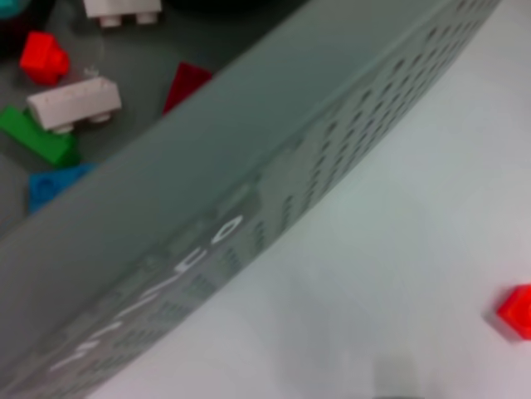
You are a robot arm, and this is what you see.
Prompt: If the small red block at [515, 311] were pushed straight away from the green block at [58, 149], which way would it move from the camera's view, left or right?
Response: Right

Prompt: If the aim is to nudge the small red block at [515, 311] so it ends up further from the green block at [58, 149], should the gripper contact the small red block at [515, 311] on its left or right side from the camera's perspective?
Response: Left

